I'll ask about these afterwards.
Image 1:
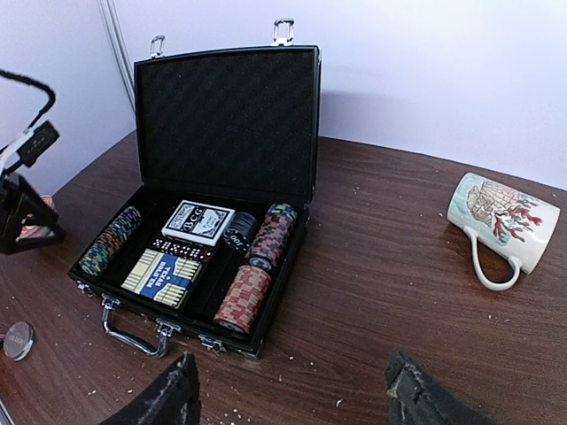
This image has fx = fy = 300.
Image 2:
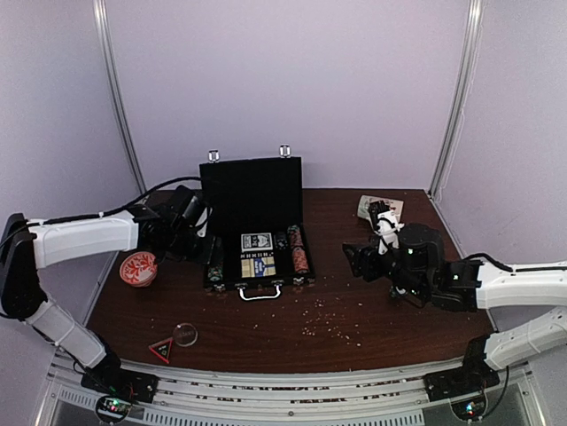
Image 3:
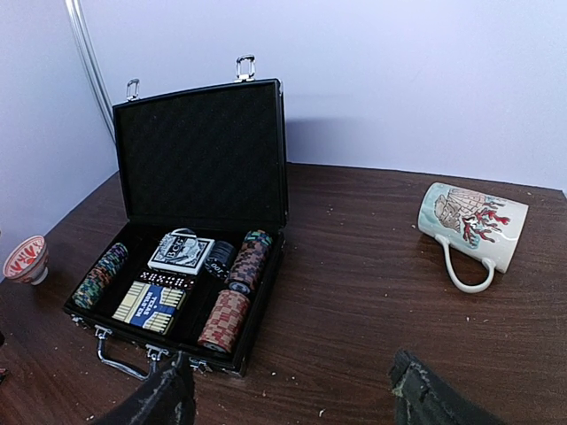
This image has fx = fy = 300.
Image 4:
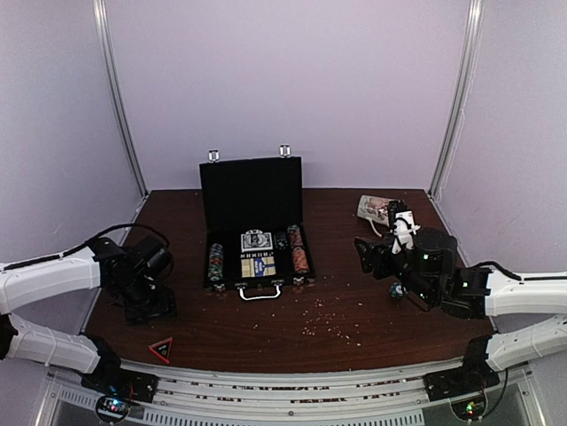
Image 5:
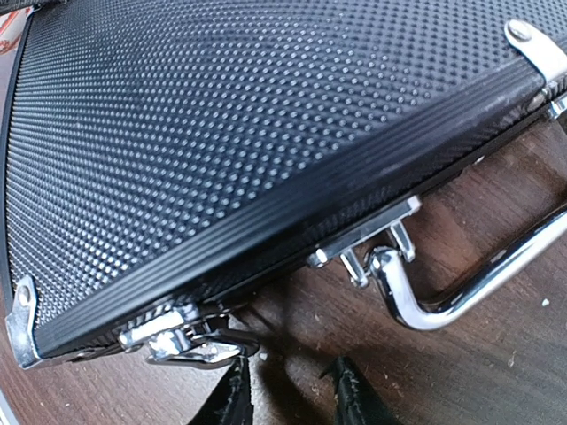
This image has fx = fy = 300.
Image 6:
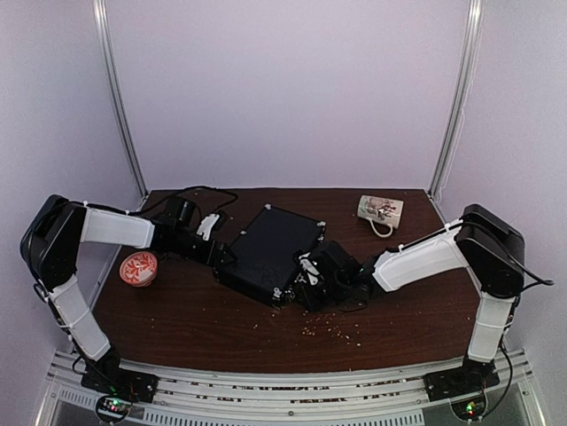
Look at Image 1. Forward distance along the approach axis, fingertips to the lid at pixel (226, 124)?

about 36 cm

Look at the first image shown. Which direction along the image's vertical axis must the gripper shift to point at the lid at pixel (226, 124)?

up

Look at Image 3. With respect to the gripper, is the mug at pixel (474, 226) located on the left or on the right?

right

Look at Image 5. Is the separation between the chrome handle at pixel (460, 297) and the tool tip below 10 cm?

yes

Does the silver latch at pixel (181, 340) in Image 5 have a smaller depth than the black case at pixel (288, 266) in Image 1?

yes

